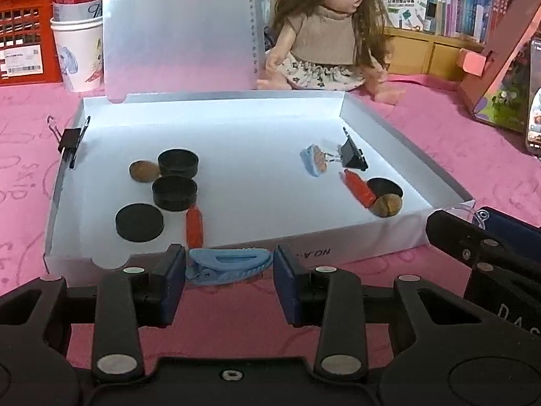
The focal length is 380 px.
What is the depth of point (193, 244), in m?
0.24
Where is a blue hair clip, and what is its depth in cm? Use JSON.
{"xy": [209, 267], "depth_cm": 15.5}
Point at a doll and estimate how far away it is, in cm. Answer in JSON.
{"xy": [329, 17], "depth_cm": 50.0}
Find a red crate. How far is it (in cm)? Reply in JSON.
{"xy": [13, 19], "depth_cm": 45.9}
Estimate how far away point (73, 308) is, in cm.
8.8
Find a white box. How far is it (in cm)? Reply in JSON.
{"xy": [258, 197], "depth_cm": 29.9}
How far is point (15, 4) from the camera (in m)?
0.45
